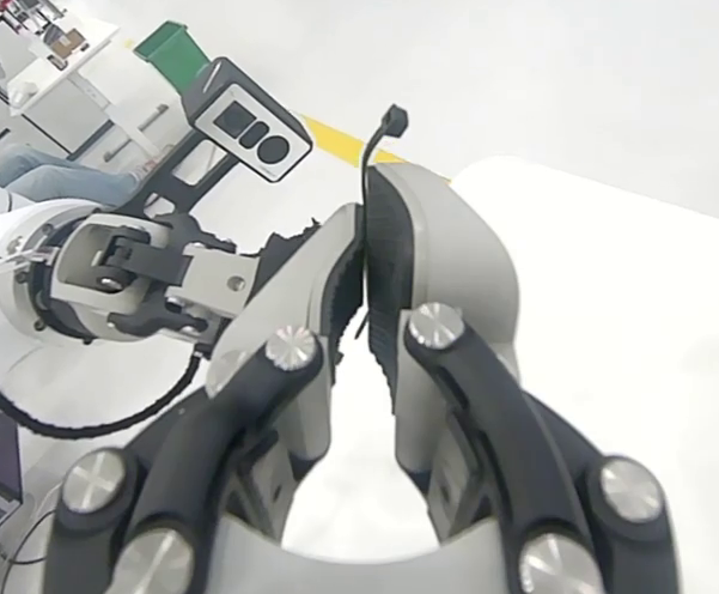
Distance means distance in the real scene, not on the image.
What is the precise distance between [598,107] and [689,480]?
1.375 metres

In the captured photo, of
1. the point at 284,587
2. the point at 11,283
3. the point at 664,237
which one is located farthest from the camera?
the point at 664,237

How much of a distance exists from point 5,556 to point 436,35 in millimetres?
2240

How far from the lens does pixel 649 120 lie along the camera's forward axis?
1340 millimetres

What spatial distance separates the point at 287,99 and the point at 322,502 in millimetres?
2213

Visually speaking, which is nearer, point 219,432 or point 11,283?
point 219,432

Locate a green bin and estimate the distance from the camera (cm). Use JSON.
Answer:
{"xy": [175, 48], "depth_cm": 226.4}

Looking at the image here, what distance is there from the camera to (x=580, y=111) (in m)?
1.470

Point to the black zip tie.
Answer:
(394, 122)

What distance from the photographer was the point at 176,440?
78mm

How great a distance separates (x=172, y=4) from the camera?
4.131m

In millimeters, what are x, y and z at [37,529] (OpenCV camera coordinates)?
(-904, 626, 1652)

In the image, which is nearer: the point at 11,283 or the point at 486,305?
the point at 486,305

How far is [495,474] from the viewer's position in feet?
0.246

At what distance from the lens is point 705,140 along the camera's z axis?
1.233m

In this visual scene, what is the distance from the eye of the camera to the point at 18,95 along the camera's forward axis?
2204 mm

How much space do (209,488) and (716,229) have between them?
44.2 cm

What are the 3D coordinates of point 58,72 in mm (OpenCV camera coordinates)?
(-1297, -969, 2145)

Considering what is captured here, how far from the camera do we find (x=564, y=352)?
41.3 centimetres
